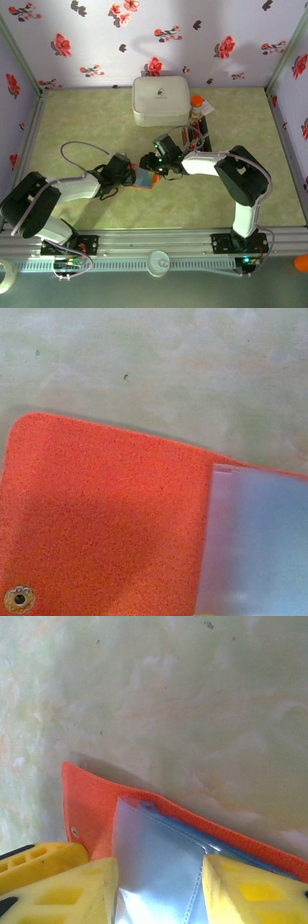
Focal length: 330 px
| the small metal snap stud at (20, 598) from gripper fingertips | 2.9 cm |
